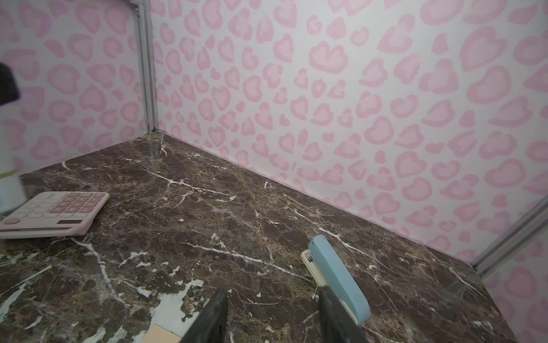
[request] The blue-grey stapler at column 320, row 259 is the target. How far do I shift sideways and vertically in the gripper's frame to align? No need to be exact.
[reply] right: 0.10 metres, down: 0.22 metres
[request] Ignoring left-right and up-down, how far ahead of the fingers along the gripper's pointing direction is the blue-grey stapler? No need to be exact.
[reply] approximately 0.20 metres
